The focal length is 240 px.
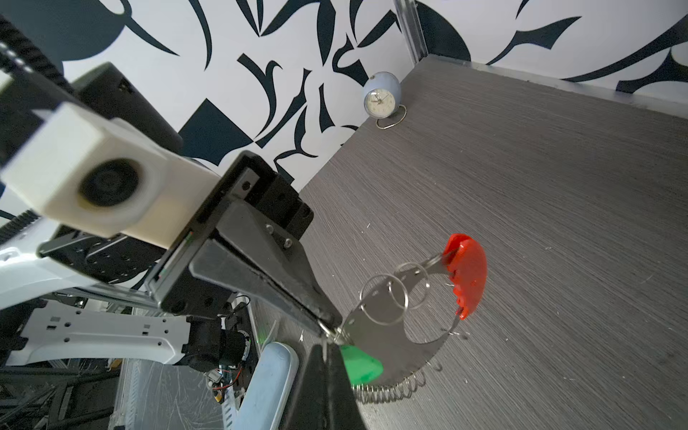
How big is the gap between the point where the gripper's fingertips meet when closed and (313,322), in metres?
0.019

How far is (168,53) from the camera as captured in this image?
17.91 inches

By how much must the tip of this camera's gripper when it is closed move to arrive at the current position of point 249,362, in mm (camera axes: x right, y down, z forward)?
(-163, 231, 407)

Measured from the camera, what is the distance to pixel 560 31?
377 millimetres

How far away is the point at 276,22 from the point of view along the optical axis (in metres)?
0.501

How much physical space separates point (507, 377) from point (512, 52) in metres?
0.523

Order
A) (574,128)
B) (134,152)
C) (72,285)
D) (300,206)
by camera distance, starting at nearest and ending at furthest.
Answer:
(134,152), (300,206), (72,285), (574,128)

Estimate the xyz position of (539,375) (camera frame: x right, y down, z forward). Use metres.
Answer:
(0.239, 0.167, 0.272)

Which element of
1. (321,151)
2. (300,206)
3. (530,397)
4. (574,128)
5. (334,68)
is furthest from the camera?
(321,151)

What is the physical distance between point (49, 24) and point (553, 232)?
0.799 metres

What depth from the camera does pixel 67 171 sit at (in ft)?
0.243

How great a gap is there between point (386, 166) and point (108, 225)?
50.1 cm

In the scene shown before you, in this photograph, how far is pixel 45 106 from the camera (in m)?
0.074

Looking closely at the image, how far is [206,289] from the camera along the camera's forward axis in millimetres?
148

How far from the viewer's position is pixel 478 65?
0.528 m

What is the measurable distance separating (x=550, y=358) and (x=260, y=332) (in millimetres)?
489

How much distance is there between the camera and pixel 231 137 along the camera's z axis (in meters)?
0.585

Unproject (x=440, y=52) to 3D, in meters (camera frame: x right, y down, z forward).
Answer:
(0.281, -0.389, 0.603)

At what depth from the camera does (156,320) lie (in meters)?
0.402

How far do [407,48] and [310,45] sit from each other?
0.285 m

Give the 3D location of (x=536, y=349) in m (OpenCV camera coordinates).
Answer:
(0.244, 0.144, 0.281)

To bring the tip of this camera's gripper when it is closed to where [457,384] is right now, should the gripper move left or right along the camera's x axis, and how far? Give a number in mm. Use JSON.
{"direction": "right", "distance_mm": 167}

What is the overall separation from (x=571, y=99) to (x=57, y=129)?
57.2cm

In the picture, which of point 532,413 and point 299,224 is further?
point 532,413

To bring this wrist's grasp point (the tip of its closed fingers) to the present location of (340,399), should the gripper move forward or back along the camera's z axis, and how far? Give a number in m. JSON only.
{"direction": "back", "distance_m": 0.031}

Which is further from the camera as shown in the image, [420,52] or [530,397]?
[420,52]

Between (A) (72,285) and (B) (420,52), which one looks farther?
(B) (420,52)
